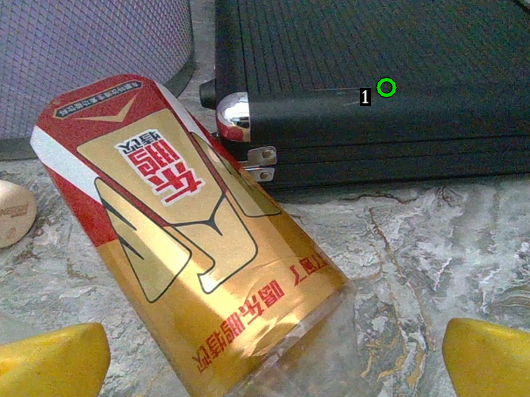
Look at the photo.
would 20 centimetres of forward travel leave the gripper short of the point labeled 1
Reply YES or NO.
NO
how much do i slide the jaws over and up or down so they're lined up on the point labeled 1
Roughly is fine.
5 centimetres right, then 6 centimetres up
